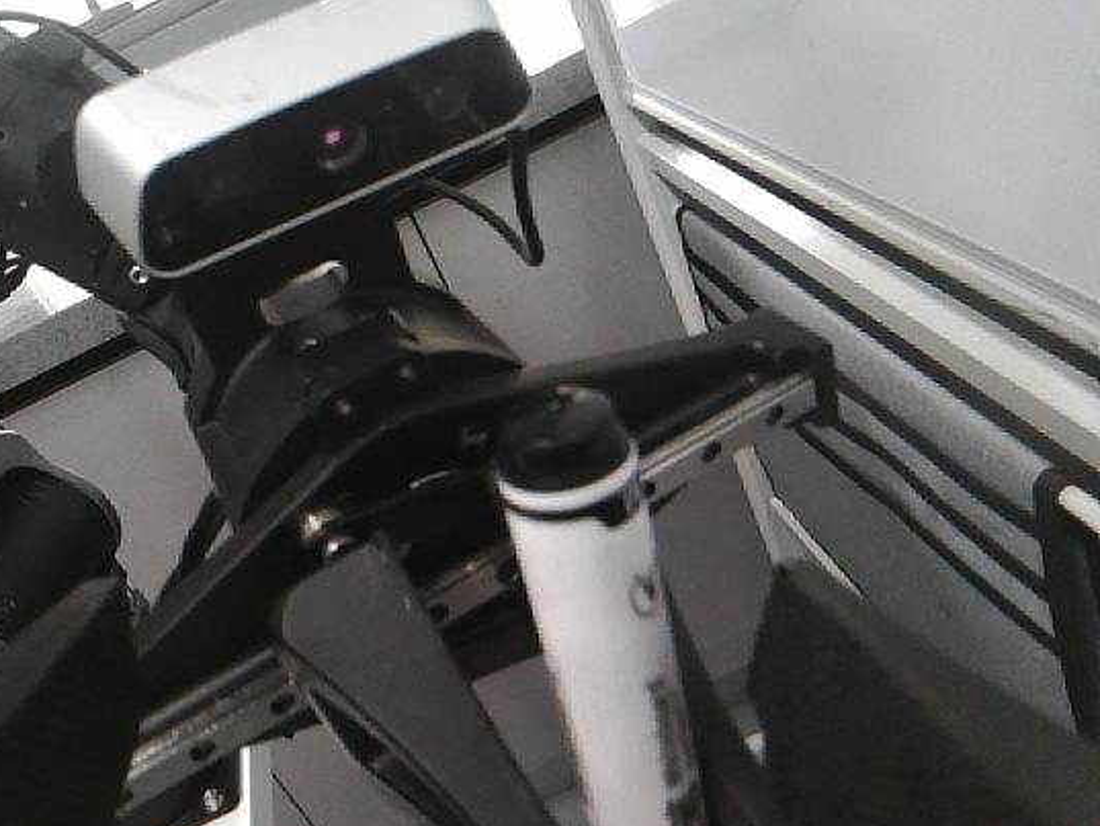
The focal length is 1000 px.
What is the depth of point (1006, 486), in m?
0.429
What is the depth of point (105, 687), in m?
0.096
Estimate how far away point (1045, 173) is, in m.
0.311
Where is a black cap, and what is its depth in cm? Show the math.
Location: (564, 441)
Opposite edges: (499, 469), (615, 416)
Size in pixels = √((615 - 499)² + (469 - 416)²) = 128 px
True size ≈ 1.3 cm
Distance = focal length × true size / size in pixels = 1000 × 1.3 / 128 = 10.2 cm
